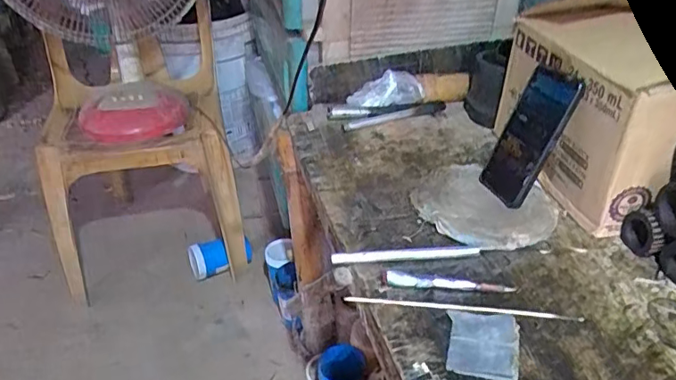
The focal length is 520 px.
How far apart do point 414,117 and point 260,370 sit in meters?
0.621

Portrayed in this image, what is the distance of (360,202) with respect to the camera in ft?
2.185

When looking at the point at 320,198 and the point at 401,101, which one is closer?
the point at 320,198

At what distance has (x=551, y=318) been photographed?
499 mm

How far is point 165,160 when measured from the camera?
1081mm

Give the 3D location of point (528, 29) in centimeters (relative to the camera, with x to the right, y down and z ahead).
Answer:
(24.8, -20.9, 67.9)

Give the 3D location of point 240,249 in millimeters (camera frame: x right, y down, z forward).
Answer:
(-245, 149, 1307)

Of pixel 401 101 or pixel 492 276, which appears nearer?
pixel 492 276

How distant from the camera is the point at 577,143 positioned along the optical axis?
60.3 centimetres

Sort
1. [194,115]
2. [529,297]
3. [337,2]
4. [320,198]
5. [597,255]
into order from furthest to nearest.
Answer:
[194,115] > [337,2] > [320,198] > [597,255] > [529,297]

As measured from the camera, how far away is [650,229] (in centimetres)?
56.6

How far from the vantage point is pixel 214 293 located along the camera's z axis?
1260 millimetres

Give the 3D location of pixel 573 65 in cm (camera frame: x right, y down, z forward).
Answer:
(26.7, -14.1, 58.9)

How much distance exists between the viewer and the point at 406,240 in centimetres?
60.2

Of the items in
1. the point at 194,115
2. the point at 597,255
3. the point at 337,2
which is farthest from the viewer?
the point at 194,115

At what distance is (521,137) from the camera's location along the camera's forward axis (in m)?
0.635

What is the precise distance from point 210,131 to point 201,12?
1.428 ft

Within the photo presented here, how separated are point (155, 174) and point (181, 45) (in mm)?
378

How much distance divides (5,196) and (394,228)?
4.830 ft

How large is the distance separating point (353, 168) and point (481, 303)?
0.290 meters

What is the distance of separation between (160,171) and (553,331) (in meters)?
1.240

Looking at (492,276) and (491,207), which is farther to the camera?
(491,207)

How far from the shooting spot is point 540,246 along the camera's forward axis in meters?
0.589
